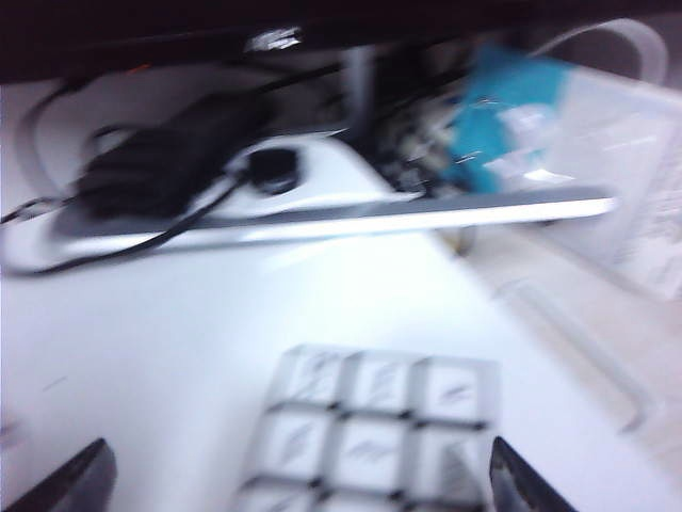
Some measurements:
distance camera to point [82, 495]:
0.084 metres.
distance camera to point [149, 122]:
0.384 metres.
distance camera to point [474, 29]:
0.255 metres.
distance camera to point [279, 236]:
0.265 metres.
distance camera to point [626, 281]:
0.293 metres.
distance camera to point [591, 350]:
0.263 metres.
